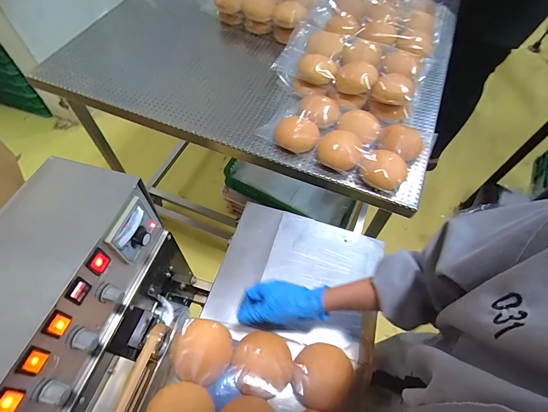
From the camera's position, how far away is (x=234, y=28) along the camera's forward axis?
3.286ft

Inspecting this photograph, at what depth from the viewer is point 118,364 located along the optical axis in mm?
460

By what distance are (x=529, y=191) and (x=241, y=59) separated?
1220 millimetres

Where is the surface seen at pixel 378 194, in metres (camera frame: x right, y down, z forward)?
(0.225, -0.025, 0.680)

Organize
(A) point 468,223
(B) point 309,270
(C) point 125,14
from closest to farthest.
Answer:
(A) point 468,223 < (B) point 309,270 < (C) point 125,14

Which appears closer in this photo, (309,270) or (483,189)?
(309,270)

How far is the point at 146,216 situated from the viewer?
17.89 inches

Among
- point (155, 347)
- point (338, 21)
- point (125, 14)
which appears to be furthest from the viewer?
point (125, 14)

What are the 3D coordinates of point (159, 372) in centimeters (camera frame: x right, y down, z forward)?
(-18.5, 26.8, 51.1)

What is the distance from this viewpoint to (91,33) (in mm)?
1116

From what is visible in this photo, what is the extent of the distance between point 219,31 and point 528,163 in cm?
181.6

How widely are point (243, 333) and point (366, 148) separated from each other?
45.8 centimetres

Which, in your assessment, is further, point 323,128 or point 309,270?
point 323,128

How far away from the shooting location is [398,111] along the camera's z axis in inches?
29.97

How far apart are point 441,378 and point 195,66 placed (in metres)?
1.20

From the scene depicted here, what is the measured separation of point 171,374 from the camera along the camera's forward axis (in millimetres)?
521

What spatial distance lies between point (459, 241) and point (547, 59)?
256.4 centimetres

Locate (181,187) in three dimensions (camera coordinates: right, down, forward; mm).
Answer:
(-528, -106, 1803)

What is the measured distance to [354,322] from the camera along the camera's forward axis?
57.7cm

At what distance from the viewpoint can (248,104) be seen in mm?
896

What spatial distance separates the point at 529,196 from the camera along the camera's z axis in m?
1.25

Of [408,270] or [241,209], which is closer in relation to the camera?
[408,270]

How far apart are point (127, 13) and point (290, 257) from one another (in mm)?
1009
